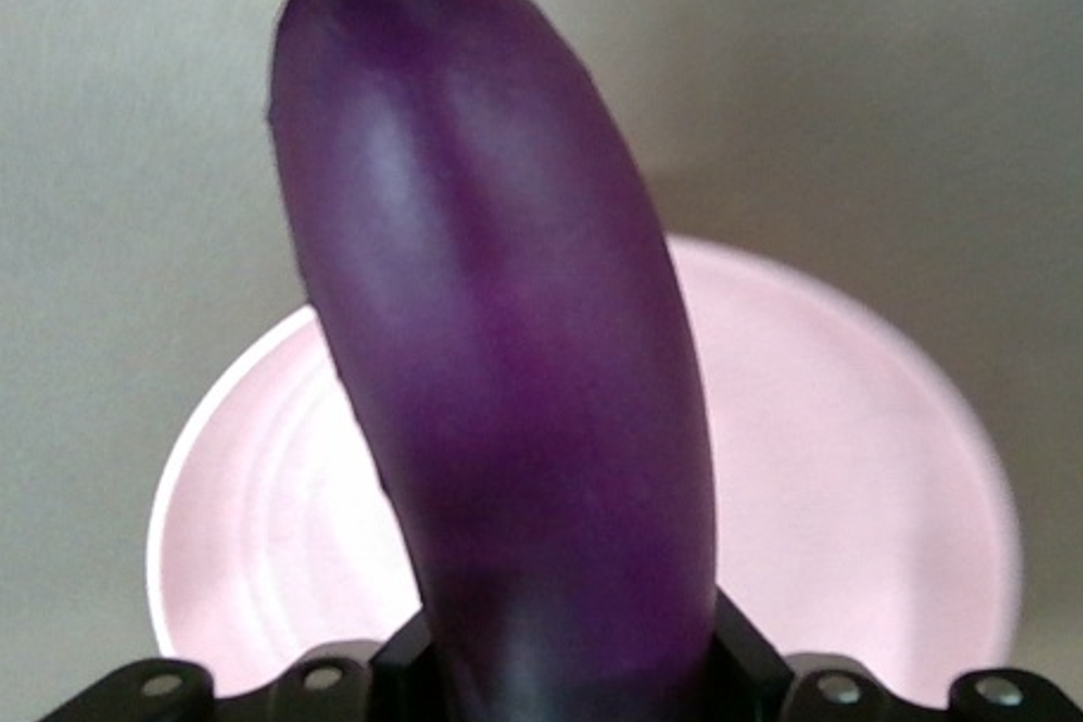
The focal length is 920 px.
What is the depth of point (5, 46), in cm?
18.8
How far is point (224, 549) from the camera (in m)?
0.22
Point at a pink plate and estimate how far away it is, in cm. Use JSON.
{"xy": [868, 530], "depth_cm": 22.8}
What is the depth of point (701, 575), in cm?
11.8
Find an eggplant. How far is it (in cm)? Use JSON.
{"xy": [483, 257], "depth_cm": 8.7}
